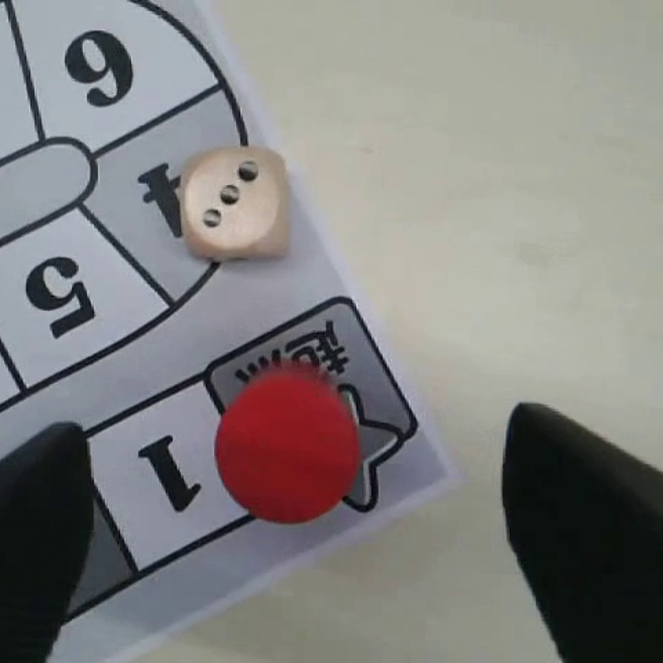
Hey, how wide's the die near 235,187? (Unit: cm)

3.0

